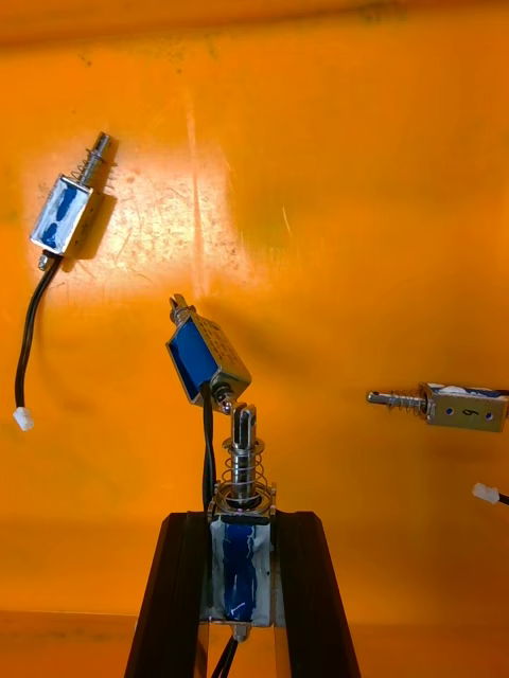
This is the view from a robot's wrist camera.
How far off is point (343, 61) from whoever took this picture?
16.3 cm
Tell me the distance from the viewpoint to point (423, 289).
17.3 cm
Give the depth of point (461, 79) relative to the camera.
16.1 cm
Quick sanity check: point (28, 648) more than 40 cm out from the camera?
No
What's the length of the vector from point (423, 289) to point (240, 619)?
13.7 cm
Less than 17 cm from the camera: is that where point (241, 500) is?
Yes
